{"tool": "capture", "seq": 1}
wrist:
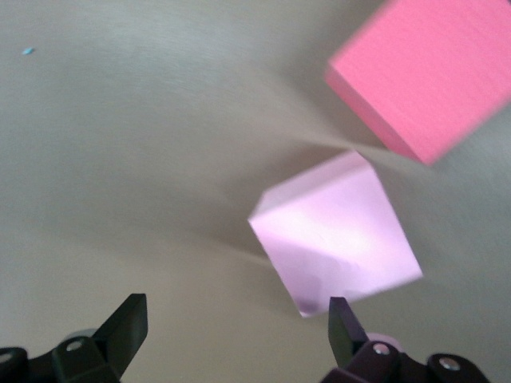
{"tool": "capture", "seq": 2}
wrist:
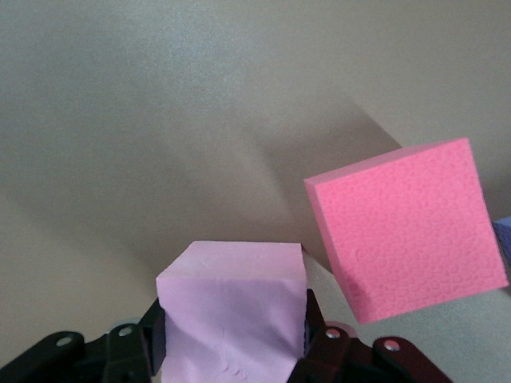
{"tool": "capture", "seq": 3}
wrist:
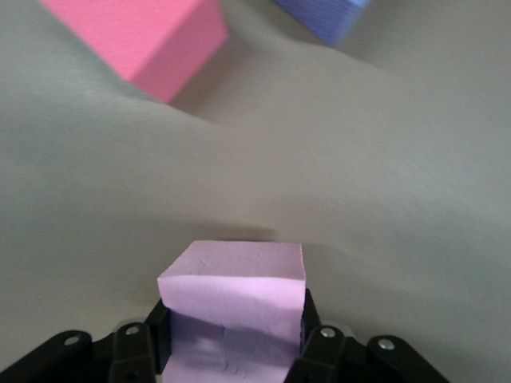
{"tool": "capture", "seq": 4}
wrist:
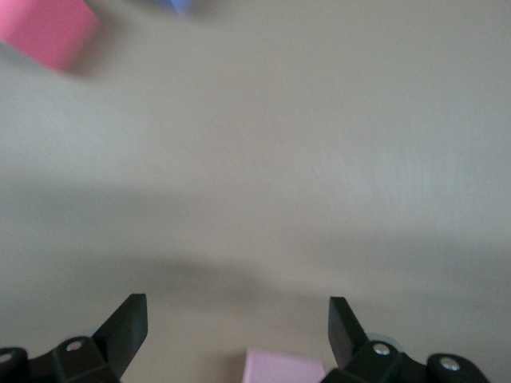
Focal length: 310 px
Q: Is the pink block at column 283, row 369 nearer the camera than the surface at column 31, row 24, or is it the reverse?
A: the surface at column 31, row 24
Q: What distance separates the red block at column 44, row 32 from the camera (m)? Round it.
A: 0.22m
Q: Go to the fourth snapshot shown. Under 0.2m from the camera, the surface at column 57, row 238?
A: no
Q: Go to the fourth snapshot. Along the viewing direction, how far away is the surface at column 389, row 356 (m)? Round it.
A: 0.10m
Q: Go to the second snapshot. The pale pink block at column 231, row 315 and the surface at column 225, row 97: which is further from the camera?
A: the surface at column 225, row 97
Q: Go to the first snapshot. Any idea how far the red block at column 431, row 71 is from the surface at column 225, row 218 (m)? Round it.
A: 0.15m
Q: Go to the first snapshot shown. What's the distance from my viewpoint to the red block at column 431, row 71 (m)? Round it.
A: 0.12m
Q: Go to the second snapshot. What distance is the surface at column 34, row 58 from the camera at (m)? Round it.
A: 0.18m
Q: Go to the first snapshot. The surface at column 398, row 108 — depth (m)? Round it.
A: 0.13m
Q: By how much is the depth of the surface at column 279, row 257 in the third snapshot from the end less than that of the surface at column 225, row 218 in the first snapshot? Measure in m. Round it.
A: 0.07m
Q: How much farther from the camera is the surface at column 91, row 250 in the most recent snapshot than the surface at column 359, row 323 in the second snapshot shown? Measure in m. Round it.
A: 0.14m
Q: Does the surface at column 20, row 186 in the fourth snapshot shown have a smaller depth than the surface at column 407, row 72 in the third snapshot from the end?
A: no
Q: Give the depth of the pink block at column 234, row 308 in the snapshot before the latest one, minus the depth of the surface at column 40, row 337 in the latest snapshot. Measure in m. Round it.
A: -0.14m
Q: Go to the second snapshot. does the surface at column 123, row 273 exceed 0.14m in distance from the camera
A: yes
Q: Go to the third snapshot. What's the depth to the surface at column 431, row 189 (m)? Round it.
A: 0.21m
